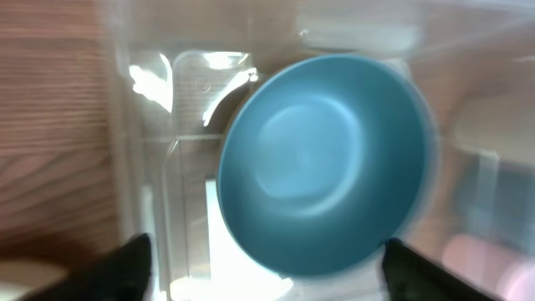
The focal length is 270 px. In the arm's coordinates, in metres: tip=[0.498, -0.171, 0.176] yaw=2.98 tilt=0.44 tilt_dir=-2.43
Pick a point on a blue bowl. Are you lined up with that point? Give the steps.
Blue bowl: pixel (326, 163)
Where the gripper would land: (225, 181)
Offset right in the image ≈ 0.108 m
Offset up in the image ≈ 0.001 m
Image right, in the arm's axes = (cos(yaw), sin(yaw)) = (cos(2.98), sin(2.98)) = (-0.987, 0.161)
Image up, in the arm's axes = (-sin(yaw), cos(yaw)) = (-0.161, -0.987)
Move = offset right × image right + offset up × image up = 0.108 × (-0.987, 0.161) + 0.001 × (-0.161, -0.987) = (-0.107, 0.016) m
New position = tip + move = (0.498, -0.171) + (-0.107, 0.016) = (0.391, -0.155) m
Distance to move = √((-0.107)² + 0.016²) = 0.108 m
Lined up (within 0.02 m)? 0.108 ≥ 0.02, so no
